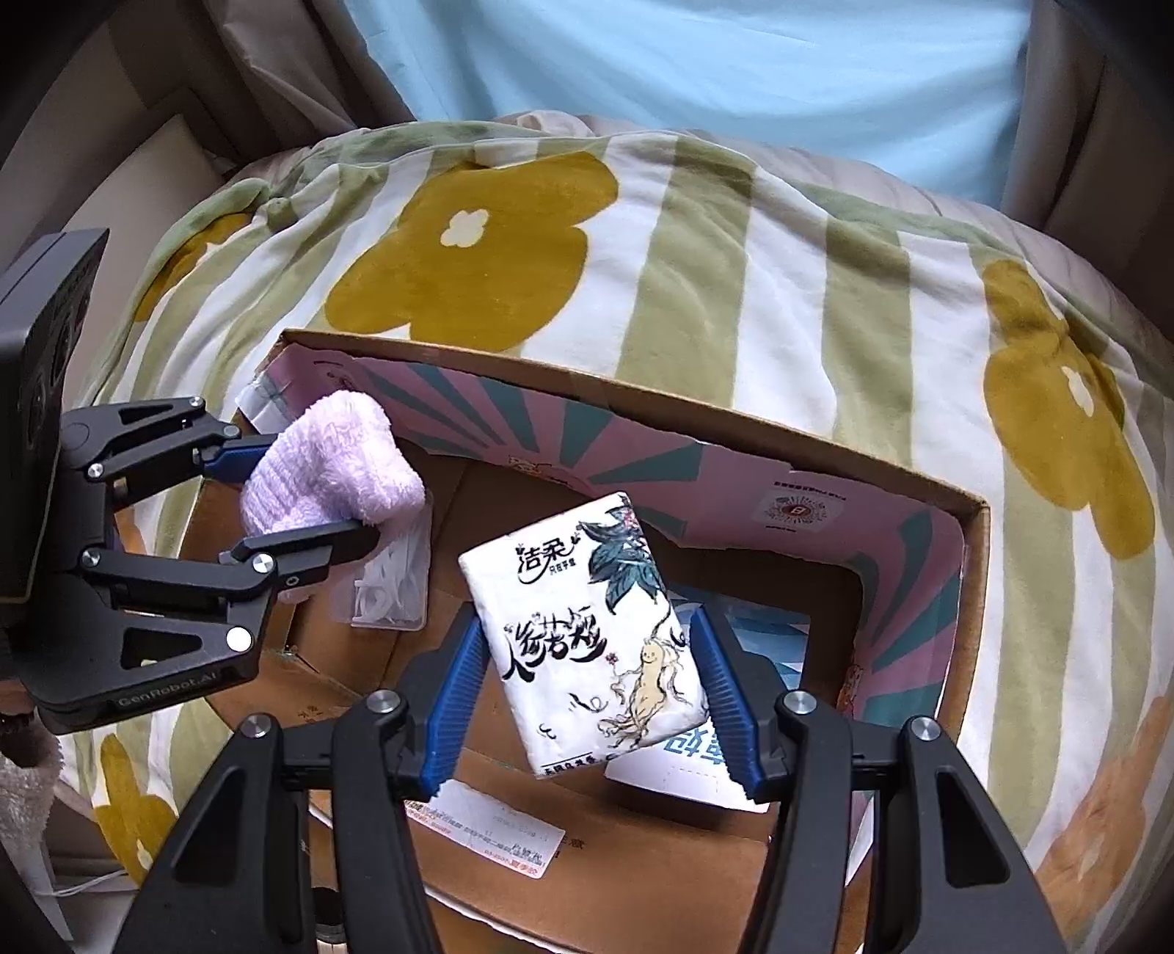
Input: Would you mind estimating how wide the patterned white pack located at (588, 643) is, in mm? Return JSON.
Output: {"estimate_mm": 40}
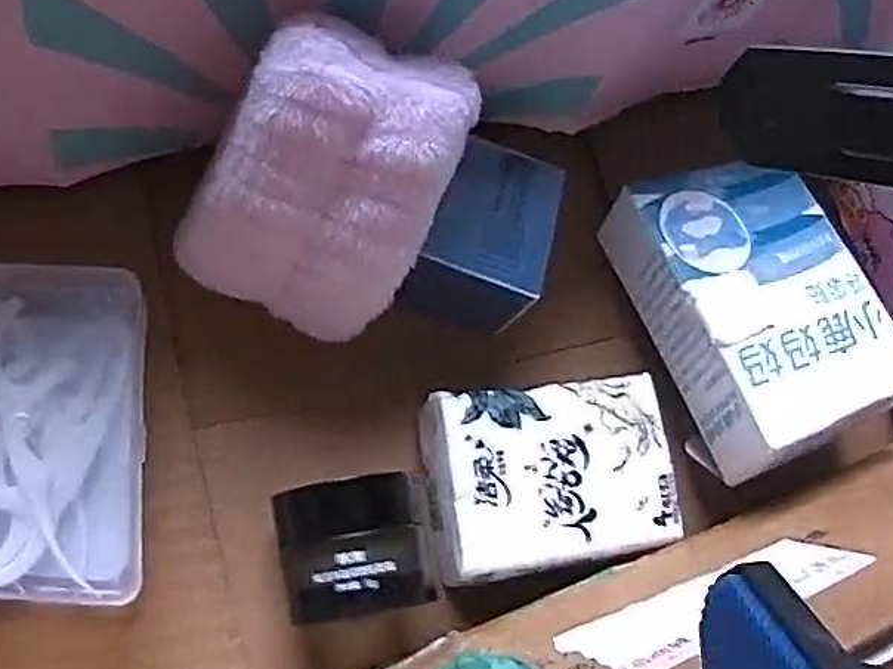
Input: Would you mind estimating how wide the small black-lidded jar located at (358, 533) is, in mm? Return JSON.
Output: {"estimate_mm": 35}
